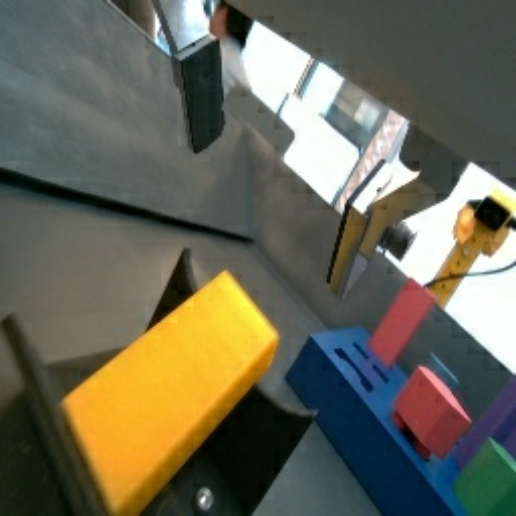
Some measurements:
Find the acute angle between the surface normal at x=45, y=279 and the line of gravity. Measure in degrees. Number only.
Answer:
0
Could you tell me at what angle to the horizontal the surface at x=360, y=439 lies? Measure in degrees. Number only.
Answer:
90
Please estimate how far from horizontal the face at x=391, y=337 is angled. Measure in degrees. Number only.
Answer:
89
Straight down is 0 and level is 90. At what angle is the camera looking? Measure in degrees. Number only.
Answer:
76
